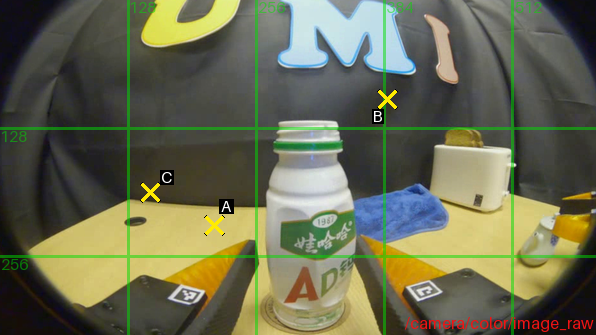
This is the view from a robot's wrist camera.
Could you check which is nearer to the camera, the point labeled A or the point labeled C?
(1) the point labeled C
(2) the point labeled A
2
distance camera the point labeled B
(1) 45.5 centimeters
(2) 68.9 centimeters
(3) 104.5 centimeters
1
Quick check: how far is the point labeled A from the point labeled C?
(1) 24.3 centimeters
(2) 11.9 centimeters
1
